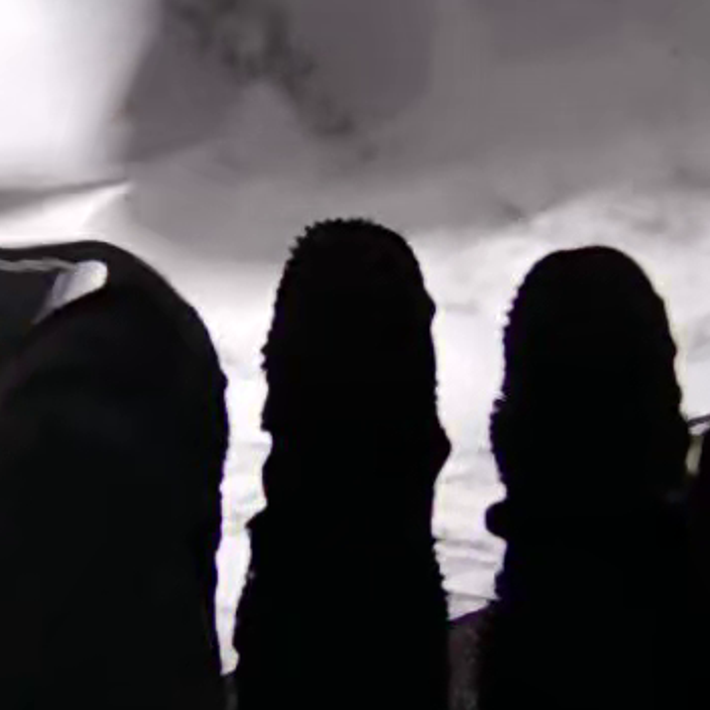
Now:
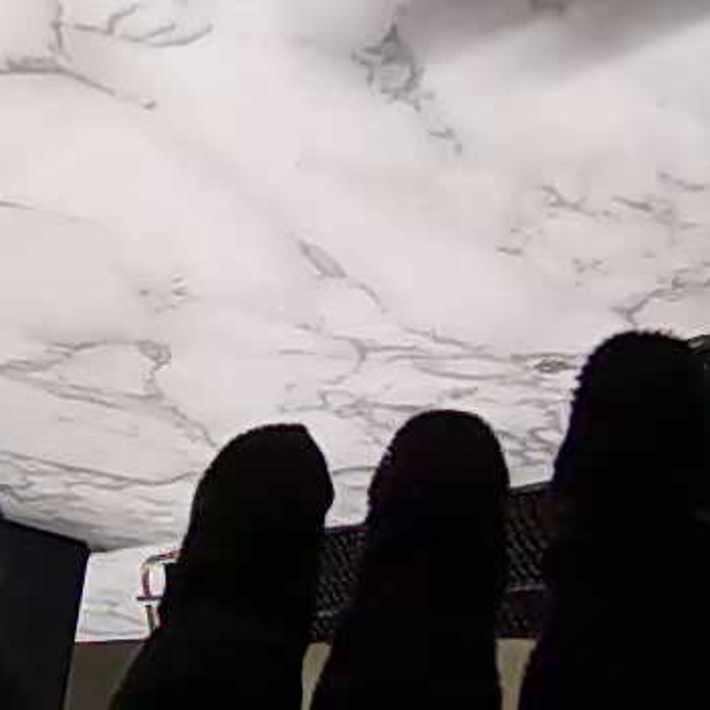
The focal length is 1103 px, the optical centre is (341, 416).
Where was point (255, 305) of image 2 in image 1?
hidden
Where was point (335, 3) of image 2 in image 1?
out of view
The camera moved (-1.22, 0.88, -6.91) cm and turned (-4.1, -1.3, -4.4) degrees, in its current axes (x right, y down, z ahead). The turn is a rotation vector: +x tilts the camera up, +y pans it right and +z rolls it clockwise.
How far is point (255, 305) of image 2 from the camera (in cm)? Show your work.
Match in image 1: hidden, so can't triangulate
Estimated depth ≈ 25.3 cm
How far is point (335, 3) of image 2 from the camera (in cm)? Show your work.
Match in image 1: out of view, so can't triangulate
Estimated depth ≈ 15.6 cm
